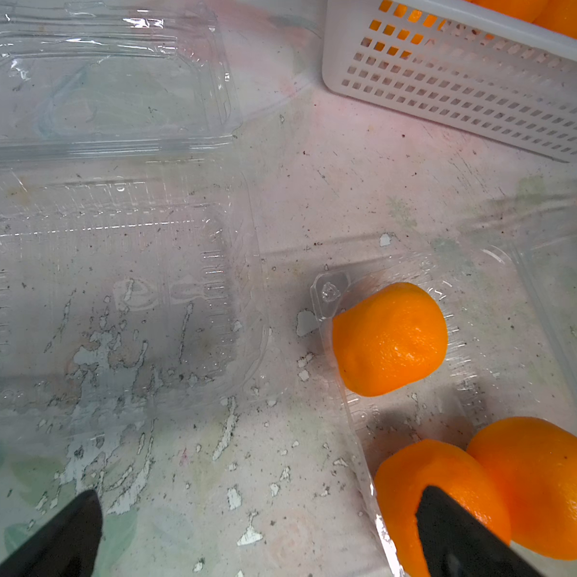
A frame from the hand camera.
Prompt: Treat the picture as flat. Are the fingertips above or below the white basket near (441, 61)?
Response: below

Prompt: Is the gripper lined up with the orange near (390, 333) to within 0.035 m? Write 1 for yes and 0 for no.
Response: 0

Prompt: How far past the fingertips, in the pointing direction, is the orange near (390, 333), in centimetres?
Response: 9.9 cm

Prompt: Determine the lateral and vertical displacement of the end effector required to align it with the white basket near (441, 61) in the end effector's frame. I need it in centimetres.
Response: 14.0 cm right, 13.4 cm up

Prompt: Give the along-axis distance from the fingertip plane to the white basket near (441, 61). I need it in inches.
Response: 9.4 in

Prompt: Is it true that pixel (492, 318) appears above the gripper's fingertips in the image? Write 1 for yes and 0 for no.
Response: 1

